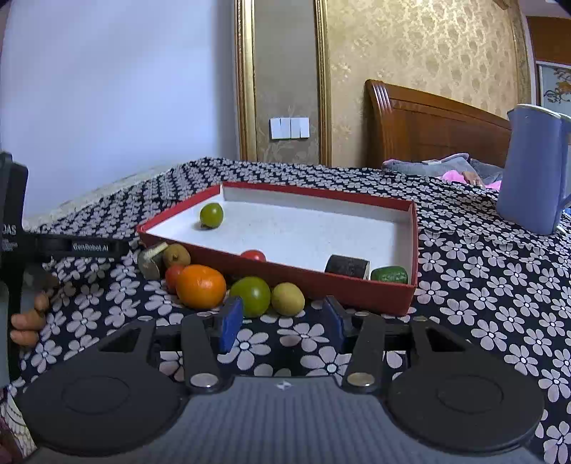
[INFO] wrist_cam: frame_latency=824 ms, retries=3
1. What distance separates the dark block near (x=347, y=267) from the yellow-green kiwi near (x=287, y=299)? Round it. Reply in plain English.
Best guess: 2 in.
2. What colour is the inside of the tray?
White
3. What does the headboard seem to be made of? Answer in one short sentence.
It seems to be made of wood.
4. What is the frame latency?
824 ms
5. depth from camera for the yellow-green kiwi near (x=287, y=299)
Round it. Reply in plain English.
Somewhere near 8 in.
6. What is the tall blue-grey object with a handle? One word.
Pitcher
